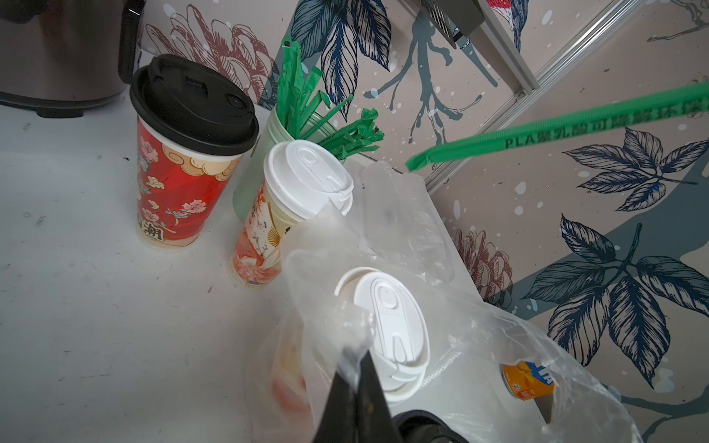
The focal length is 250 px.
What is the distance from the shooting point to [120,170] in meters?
0.301

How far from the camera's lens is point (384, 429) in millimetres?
60

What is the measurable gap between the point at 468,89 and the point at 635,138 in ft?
1.254

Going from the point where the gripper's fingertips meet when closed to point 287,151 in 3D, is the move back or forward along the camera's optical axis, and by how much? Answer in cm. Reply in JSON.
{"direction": "forward", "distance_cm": 11.8}

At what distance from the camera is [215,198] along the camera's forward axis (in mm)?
244

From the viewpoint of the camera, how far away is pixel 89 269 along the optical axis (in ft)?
0.767

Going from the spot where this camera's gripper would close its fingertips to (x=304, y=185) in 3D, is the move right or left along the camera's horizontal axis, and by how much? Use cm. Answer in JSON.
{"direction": "left", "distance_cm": 4.0}

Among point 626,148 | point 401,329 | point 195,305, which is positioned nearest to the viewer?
point 401,329

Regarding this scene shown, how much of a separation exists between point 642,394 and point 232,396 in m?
0.716

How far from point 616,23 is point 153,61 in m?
0.967

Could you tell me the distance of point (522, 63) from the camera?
65.0 cm

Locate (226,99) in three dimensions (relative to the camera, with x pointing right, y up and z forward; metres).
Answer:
(-0.104, 0.090, 0.205)

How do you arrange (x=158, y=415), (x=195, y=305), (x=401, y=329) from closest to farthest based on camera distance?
(x=401, y=329)
(x=158, y=415)
(x=195, y=305)

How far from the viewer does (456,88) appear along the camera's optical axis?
28.07 inches

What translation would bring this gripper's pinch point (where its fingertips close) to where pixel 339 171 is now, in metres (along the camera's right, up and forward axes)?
(-0.013, 0.092, 0.151)

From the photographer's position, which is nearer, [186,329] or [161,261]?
[186,329]

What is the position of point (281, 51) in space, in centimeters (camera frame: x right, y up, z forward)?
(-15.6, 33.7, 54.2)

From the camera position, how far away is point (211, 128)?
7.08 inches

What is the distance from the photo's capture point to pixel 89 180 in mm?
276

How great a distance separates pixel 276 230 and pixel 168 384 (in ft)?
0.527

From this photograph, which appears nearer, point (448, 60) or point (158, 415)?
point (158, 415)

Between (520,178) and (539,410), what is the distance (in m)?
0.534

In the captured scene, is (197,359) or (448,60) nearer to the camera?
(197,359)

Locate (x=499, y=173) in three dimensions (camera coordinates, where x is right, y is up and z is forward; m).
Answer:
(0.454, 0.124, 0.768)

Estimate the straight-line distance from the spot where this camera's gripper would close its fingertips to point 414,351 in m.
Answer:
0.090

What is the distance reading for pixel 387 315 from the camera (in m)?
0.171

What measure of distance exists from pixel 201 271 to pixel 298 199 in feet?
0.581
